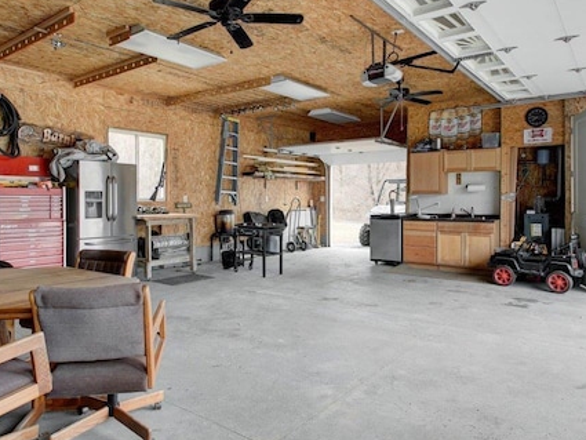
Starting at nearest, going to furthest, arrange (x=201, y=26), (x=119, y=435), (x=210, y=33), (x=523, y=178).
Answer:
(x=119, y=435)
(x=201, y=26)
(x=210, y=33)
(x=523, y=178)

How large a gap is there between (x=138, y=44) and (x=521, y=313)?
5.20 m

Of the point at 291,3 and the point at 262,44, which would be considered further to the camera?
the point at 262,44

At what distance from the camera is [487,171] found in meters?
7.98

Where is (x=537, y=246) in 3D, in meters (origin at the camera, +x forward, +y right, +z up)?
(6.85, 3.63, -0.38)

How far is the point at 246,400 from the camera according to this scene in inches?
110

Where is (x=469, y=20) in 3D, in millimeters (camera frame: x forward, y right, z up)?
(3810, 1501, 1712)

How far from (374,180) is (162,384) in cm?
1584

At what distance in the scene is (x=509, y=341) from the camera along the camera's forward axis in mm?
4070

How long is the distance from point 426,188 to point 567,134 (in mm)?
2314

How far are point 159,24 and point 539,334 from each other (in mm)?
4806

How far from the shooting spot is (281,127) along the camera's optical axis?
35.0 feet

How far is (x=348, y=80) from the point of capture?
6775 mm

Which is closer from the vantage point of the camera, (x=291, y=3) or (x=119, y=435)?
(x=119, y=435)

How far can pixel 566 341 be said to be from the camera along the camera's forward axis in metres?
4.09

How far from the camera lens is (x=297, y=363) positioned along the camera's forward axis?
344cm

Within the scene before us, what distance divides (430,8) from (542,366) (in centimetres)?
294

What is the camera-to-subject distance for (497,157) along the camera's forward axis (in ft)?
25.2

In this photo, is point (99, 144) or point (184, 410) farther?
point (99, 144)

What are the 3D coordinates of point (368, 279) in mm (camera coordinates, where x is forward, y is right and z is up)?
(7069, 1173, -919)

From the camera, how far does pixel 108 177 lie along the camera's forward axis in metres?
6.41

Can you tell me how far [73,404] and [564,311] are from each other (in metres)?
5.04

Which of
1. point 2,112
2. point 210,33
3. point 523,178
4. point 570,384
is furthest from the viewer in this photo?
point 523,178
